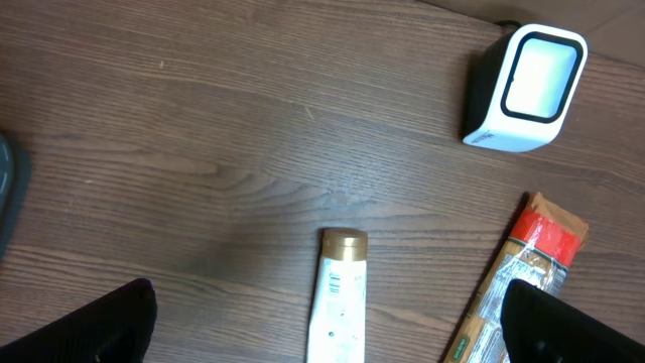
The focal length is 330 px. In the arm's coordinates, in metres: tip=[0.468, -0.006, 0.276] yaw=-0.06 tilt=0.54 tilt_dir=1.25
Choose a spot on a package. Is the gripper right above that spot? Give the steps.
Package: pixel (547, 238)
Going straight down, the gripper lands at: (284, 227)
Error right in the picture ≈ 0.307 m
Error up in the picture ≈ -0.012 m
Picture right, in the arm's axes = (cos(yaw), sin(yaw)) = (cos(-0.06), sin(-0.06)) = (0.998, -0.060)
Picture up, in the arm's axes = (-sin(yaw), cos(yaw)) = (0.060, 0.998)
Move = error right × picture right + error up × picture up = 0.307 × (0.998, -0.060) + (-0.012) × (0.060, 0.998) = (0.306, -0.030) m
Goal = tip + move = (0.468, -0.006) + (0.306, -0.030) = (0.774, -0.036) m
Length of the move = √(0.306² + (-0.030)²) = 0.307 m
Lined up (within 0.02 m)? 0.307 ≥ 0.02, so no
